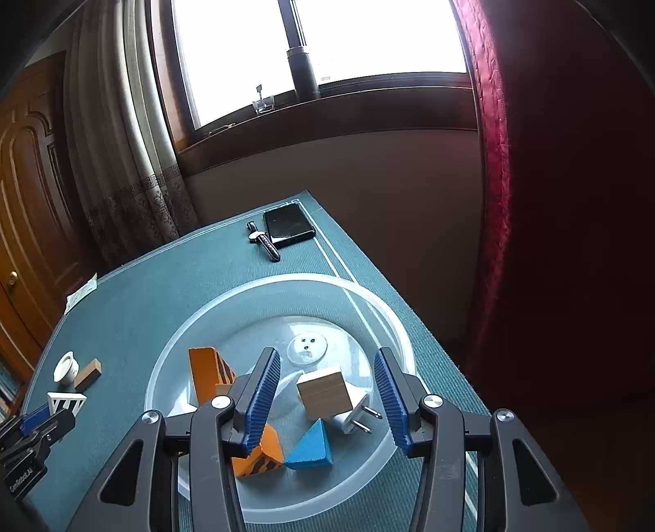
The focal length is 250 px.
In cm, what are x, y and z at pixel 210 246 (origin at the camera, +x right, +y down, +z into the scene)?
(-23.3, -8.2, 45.3)

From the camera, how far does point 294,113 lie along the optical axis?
56.5 centimetres

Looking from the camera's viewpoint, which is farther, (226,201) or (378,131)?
(226,201)

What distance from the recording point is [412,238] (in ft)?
2.25

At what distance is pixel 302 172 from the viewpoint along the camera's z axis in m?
0.67

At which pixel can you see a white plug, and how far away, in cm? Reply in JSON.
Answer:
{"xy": [355, 415], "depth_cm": 15.0}

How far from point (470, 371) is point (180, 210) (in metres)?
1.12

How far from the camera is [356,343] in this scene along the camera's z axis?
0.22 meters

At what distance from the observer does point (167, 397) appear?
17.8 cm

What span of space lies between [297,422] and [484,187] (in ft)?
1.81

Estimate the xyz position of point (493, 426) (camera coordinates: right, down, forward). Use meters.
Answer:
(0.055, 0.046, 0.062)

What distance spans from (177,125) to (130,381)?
96.1 centimetres

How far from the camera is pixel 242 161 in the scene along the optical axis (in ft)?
2.31

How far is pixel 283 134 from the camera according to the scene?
0.61 meters

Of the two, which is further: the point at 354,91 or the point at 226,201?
the point at 226,201

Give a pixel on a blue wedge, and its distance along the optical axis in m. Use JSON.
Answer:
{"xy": [312, 447], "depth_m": 0.126}

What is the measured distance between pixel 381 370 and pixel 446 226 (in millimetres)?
635

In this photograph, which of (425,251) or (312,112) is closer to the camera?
(312,112)

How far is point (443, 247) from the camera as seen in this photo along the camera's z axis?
66.6 centimetres

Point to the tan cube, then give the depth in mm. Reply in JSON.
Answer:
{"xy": [324, 392], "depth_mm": 149}
